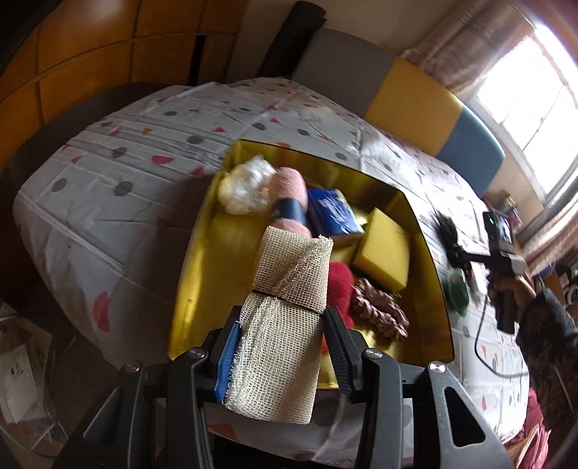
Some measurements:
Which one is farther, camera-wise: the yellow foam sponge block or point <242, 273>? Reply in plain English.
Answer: Between point <242, 273> and the yellow foam sponge block, the one that lies farther from the camera is the yellow foam sponge block.
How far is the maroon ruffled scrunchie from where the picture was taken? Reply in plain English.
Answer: The maroon ruffled scrunchie is at a depth of 0.229 meters.
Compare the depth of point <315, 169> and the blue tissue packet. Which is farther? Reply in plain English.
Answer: From the camera's viewpoint, the farther of point <315, 169> and the blue tissue packet is point <315, 169>.
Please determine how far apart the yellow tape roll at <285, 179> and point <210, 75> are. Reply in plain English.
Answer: No yellow tape roll in view, so I can't say.
